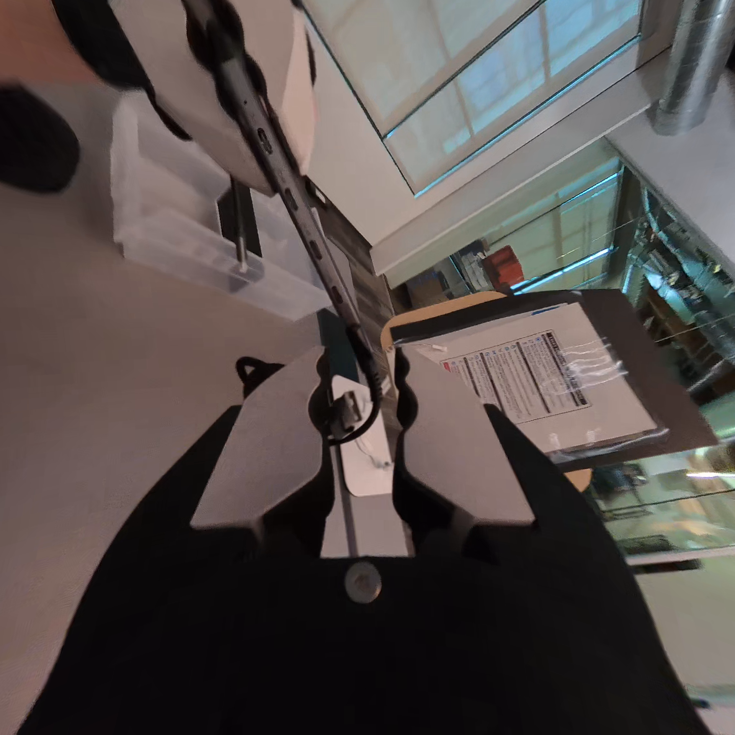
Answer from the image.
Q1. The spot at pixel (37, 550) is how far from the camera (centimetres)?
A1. About 21 centimeters

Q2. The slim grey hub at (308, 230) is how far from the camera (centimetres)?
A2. About 13 centimeters

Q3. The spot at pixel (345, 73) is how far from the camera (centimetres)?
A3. About 233 centimeters

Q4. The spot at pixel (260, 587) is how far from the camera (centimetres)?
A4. About 5 centimeters

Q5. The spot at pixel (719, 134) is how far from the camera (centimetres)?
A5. About 228 centimeters

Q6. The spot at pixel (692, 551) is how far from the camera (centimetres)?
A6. About 267 centimeters

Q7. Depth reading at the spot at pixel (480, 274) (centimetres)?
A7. About 349 centimeters

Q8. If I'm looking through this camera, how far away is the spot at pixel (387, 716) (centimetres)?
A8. About 4 centimeters

